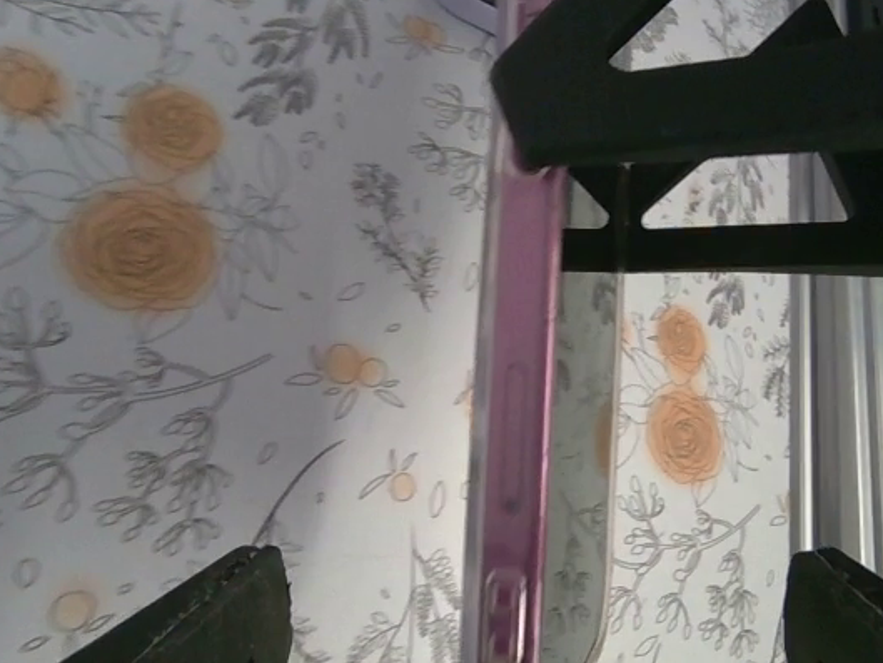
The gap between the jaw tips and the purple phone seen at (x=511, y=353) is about 3cm.
